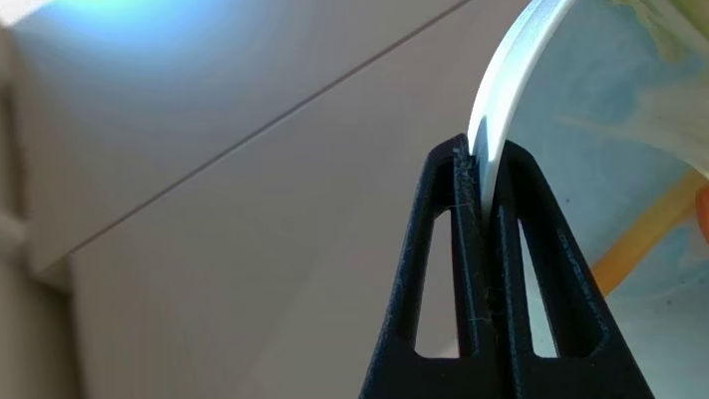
[request] Let me know whether pixel <273, 101> is farther from the camera than 25 cm. (yes/no)
[reply] yes
[request] So how far away from us is pixel <267, 322> in this picture? Tell me briefly.
[reply] The depth is 39.4 cm.
[request] Of pixel <247, 348> and pixel <280, 133>, which sits deeper in the scene? Tell me briefly.
[reply] I'd go with pixel <280, 133>.
[request] Pixel <350, 202> is how far from the camera? Tell me briefly.
[reply] Its depth is about 41.8 cm.
